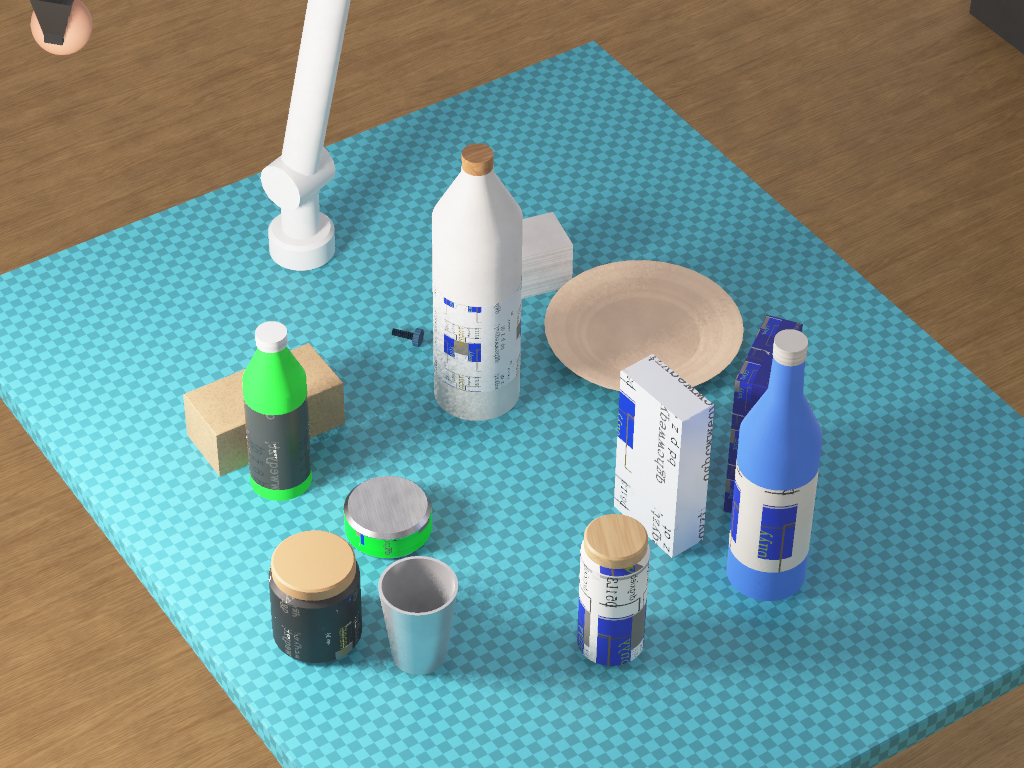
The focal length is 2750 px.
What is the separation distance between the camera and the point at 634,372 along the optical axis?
257.5cm

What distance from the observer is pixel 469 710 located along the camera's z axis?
2.51m

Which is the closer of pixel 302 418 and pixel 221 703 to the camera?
pixel 302 418

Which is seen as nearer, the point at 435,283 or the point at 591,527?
the point at 591,527

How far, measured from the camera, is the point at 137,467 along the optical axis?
2735 mm

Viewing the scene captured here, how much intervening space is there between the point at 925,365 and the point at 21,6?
205.0cm

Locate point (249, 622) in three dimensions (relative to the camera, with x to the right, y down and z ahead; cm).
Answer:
(-24.7, 22.4, 258.8)

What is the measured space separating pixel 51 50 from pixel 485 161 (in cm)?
64.4

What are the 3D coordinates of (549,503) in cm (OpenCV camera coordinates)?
(3.7, 11.7, 270.5)

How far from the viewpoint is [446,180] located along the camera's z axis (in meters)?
3.07

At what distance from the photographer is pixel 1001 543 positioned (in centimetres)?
267.2

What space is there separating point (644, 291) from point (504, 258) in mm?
312

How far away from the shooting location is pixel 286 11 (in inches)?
173.17

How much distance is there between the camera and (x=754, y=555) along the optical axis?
8.455ft

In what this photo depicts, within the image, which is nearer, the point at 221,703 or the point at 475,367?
the point at 475,367

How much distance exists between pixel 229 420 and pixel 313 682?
1.005 ft

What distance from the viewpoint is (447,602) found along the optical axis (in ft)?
8.14
